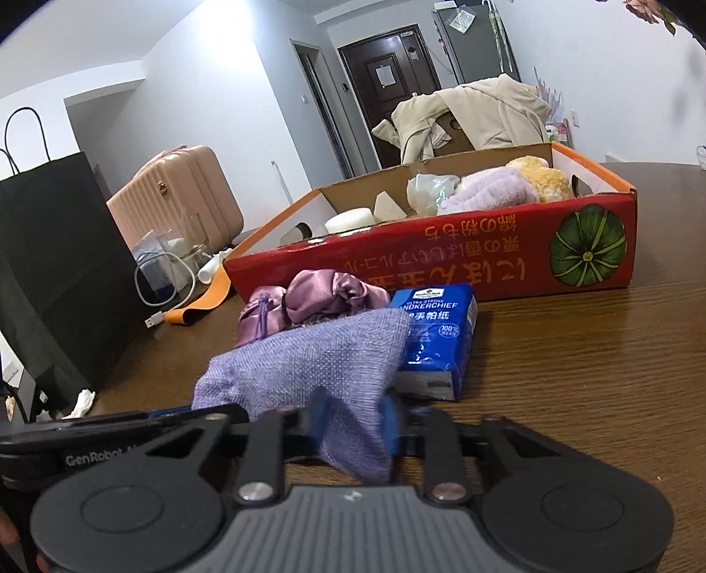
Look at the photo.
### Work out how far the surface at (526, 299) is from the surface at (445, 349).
3.5 inches.

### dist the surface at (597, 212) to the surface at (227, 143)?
123.0 inches.

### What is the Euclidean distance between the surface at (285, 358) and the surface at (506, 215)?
5.9 inches.

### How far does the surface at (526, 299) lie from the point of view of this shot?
8.0 inches.

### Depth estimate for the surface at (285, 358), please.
6.2 inches.

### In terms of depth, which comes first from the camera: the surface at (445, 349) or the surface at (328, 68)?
The surface at (445, 349).

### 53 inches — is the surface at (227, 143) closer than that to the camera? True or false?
False.

